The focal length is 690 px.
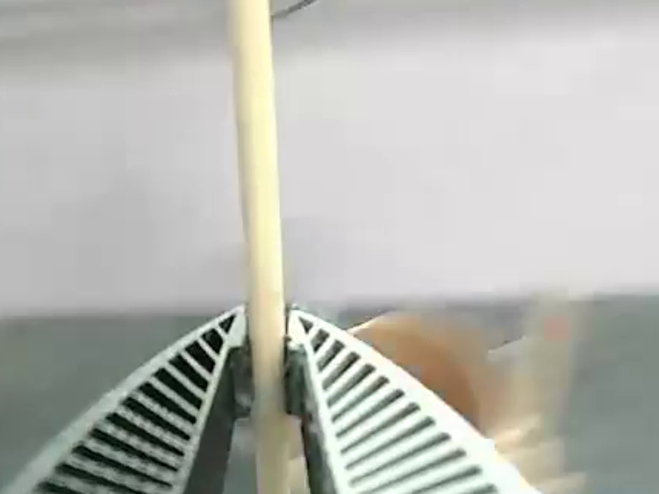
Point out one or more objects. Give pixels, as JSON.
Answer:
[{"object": "pale wooden chopstick", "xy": [251, 80]}]

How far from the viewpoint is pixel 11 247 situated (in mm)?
495

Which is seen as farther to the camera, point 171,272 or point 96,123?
point 171,272

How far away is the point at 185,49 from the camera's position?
0.384 metres

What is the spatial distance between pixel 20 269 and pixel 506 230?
1.157ft

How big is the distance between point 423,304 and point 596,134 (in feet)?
0.574

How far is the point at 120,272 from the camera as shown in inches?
20.09

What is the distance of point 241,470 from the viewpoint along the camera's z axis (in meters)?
0.433

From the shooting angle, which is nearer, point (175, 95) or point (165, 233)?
point (175, 95)

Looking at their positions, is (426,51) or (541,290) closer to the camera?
(426,51)

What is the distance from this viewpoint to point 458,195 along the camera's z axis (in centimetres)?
45.6

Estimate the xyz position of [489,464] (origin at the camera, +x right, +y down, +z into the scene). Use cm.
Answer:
(2.0, 2.8, 9.1)

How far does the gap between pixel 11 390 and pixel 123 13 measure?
29.0 centimetres

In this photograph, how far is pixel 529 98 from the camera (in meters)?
0.405

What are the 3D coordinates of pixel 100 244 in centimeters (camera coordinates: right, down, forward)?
(-16.5, -0.2, 49.2)

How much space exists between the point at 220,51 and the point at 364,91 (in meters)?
0.086

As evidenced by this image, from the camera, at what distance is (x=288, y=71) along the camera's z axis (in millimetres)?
395

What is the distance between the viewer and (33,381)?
50.1cm
